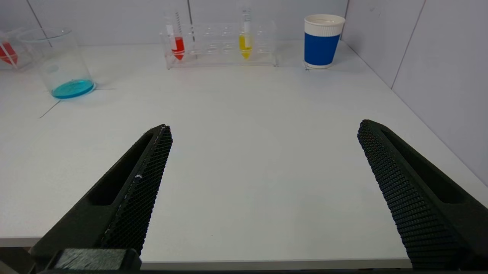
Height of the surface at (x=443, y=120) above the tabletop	21 mm
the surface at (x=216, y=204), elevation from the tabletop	0 mm
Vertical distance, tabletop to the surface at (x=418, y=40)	90 mm
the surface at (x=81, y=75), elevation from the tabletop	32 mm
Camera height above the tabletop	210 mm
